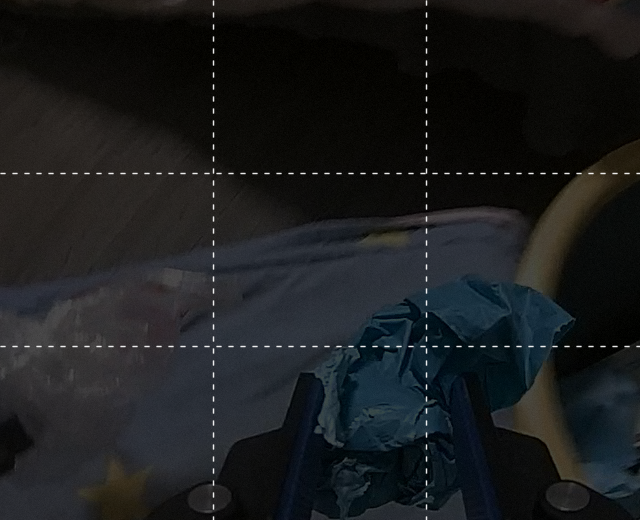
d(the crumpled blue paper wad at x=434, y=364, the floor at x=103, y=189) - 74.0cm
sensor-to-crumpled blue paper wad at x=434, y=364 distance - 12.5cm
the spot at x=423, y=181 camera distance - 61.9cm
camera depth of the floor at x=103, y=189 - 77.0cm
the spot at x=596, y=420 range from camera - 32.1cm
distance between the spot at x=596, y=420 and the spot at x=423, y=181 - 36.0cm
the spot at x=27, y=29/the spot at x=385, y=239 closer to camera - the spot at x=385, y=239
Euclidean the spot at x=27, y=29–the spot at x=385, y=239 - 134.2cm
